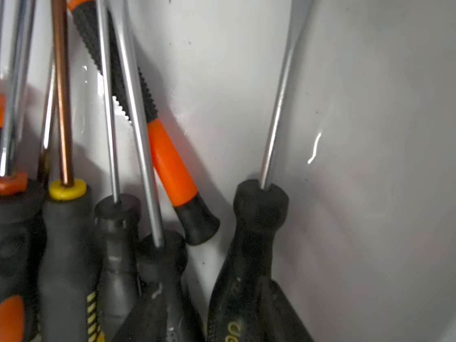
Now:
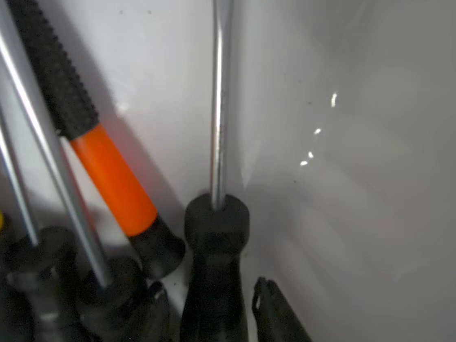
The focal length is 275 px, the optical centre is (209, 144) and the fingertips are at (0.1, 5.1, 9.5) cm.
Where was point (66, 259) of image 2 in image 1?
[133, 219]
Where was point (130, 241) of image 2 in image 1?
[176, 212]
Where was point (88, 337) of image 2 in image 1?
[137, 284]
